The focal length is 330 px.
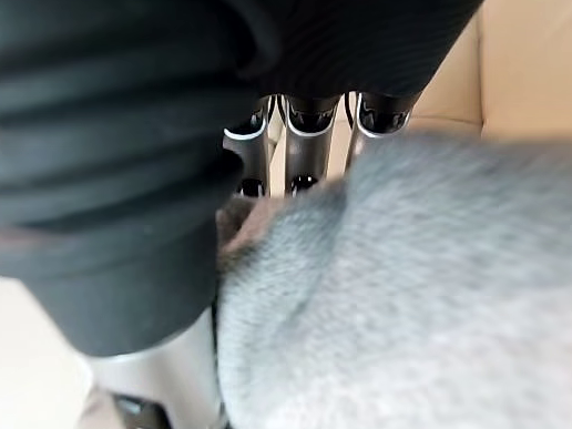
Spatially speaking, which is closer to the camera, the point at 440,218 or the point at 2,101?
the point at 2,101

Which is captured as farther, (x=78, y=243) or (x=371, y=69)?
(x=371, y=69)

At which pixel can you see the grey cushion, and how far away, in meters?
(430,319), 0.061 meters

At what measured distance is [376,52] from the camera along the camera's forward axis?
0.219 ft

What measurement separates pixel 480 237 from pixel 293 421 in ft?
0.166

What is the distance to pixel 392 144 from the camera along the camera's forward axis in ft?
0.244

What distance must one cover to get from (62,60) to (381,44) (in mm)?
54

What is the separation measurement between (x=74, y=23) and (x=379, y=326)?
0.215 ft

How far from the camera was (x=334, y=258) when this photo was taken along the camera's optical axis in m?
0.073

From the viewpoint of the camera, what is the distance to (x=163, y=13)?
4.1 centimetres

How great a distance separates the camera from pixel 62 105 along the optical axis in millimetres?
41

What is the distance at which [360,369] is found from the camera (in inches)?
2.49

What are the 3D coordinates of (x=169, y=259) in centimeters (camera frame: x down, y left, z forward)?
(0.8, 2.1, 5.9)

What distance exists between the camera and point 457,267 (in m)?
0.062

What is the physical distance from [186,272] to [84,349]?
2.5 centimetres

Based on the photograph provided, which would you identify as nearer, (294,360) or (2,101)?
(2,101)

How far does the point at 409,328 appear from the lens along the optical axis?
62mm

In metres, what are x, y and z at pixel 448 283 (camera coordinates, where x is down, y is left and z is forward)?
(0.013, -0.030, 0.062)
